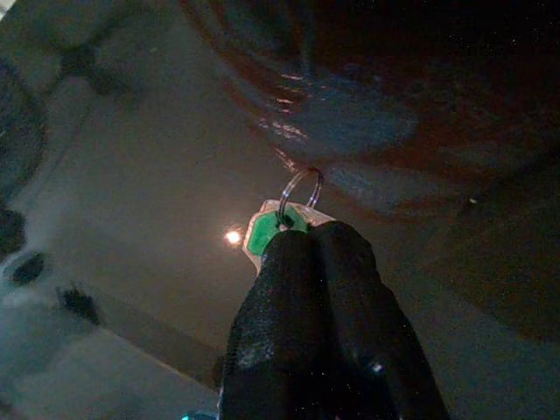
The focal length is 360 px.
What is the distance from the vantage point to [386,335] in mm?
58

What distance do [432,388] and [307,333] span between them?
0.02 meters

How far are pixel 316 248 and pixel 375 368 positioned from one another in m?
0.03

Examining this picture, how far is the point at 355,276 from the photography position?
6.9cm

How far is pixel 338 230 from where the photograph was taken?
88 mm

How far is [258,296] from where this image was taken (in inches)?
2.68

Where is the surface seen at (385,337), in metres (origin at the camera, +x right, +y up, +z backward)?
(0.018, -0.021, -0.058)

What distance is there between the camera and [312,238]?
8.9cm

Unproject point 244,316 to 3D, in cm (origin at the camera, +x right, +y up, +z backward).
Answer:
(-0.6, -2.0, -6.6)

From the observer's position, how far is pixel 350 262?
74 mm

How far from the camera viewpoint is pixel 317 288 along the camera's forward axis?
0.231ft

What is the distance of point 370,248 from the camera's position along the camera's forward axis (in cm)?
8.5
